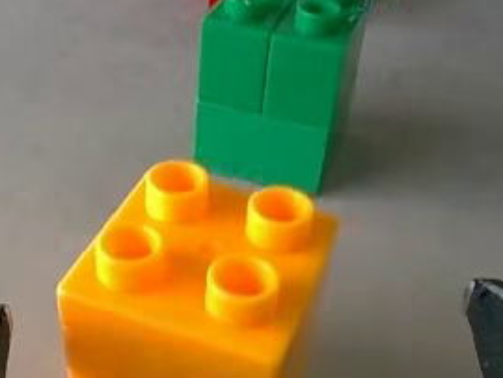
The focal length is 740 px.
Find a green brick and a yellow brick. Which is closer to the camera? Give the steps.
Green brick: pixel (241, 21), depth ≈ 15.9 cm
Yellow brick: pixel (183, 360), depth ≈ 9.8 cm
Depths: 9.8 < 15.9
Closer: yellow brick
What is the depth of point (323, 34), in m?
0.155
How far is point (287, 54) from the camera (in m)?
0.157
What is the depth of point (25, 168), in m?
0.183
